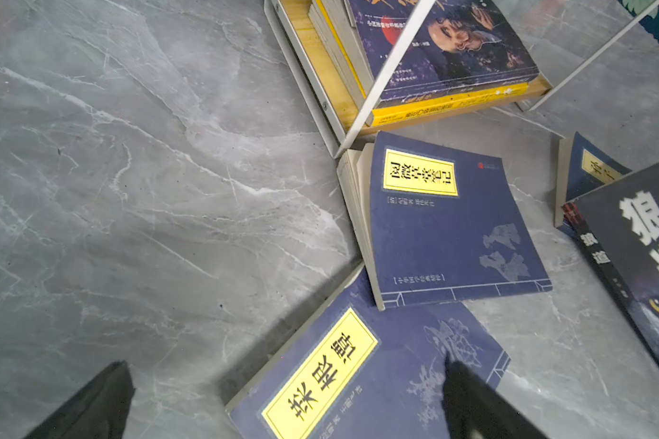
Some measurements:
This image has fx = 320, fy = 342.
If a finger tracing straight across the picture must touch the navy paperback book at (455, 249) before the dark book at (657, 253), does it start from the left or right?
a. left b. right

a.

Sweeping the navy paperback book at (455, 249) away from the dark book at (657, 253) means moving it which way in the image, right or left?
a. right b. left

b.

